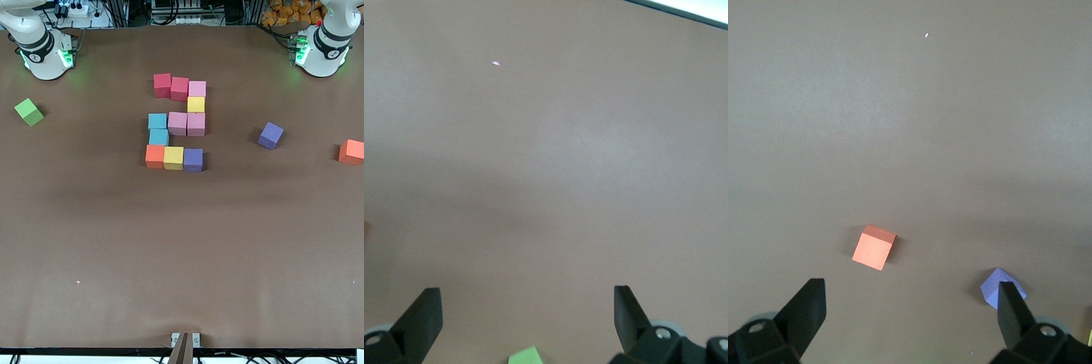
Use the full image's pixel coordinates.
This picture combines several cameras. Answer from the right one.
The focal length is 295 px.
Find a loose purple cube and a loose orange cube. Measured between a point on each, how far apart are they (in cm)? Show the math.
Loose purple cube: pixel (992, 285), depth ≈ 60.0 cm
Loose orange cube: pixel (874, 248), depth ≈ 56.7 cm
Difference across the image ≈ 24.9 cm
Depth difference = 60.0 - 56.7 = 3.3 cm
Distance = √(difference across the image² + depth difference²) = √(24.9² + 3.3²) = 25.1 cm
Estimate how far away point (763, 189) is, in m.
0.60
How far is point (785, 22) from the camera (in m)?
0.55
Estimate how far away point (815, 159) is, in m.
0.59
